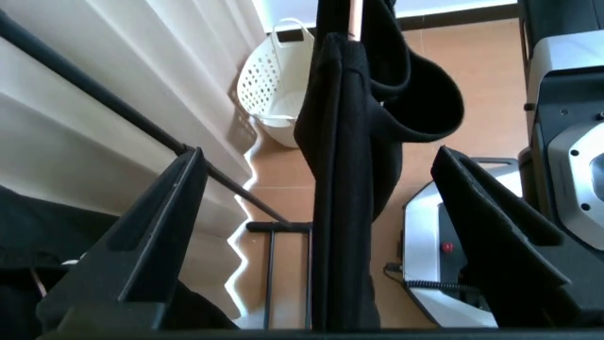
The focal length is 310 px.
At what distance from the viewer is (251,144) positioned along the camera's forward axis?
1.40 metres

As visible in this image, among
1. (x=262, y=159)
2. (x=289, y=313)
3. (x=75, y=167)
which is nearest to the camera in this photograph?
(x=75, y=167)

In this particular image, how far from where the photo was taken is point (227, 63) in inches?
43.63

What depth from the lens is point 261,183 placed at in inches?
55.92

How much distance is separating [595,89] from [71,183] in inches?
31.67

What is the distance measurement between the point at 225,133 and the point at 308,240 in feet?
1.78

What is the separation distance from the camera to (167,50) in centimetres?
79.2

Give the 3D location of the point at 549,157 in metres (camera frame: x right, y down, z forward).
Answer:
(0.290, -0.015, 0.352)

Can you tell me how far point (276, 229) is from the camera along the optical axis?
4.263 ft

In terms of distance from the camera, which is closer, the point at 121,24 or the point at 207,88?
the point at 121,24

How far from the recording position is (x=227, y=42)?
3.566 feet

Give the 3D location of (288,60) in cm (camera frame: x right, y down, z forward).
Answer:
(-5.1, -48.8, 136.0)

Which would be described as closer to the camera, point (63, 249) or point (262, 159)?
point (63, 249)

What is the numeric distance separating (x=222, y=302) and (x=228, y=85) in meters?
0.81

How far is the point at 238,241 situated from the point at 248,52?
0.80 meters

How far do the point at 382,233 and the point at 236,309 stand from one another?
0.65 metres

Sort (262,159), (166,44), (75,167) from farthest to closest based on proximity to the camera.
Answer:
(262,159), (166,44), (75,167)

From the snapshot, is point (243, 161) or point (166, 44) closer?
point (166, 44)

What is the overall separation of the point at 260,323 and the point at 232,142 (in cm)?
72.4

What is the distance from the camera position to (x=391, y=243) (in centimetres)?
119.3

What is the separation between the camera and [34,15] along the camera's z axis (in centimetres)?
49.2

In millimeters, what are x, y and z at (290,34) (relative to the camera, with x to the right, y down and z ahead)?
(-40, -580, 1300)

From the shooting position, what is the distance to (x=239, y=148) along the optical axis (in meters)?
1.29
